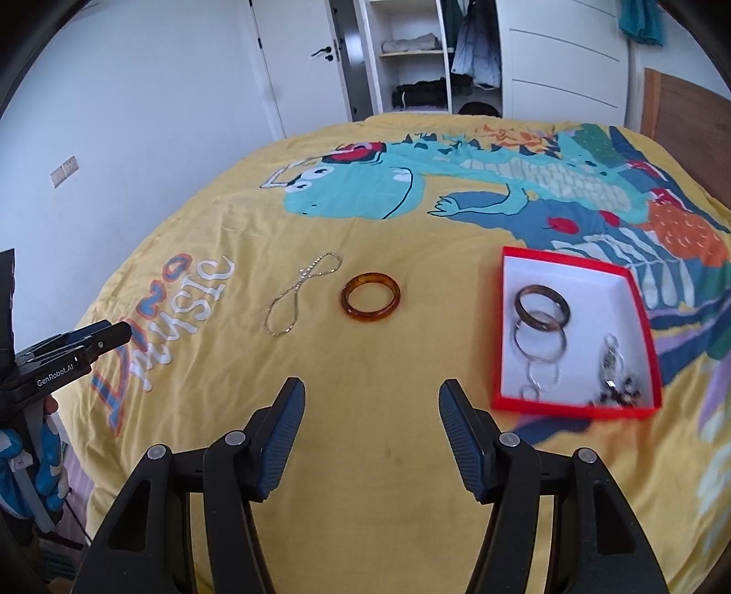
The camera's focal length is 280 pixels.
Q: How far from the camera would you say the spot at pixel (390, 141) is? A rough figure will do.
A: 75 cm
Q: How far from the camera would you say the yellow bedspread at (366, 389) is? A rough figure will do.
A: 29 cm
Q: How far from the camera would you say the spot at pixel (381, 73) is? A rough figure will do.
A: 113 cm
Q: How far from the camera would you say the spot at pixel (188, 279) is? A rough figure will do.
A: 46 cm
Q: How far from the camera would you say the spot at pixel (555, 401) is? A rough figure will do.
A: 23 cm
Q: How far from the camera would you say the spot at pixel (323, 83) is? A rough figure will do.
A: 142 cm
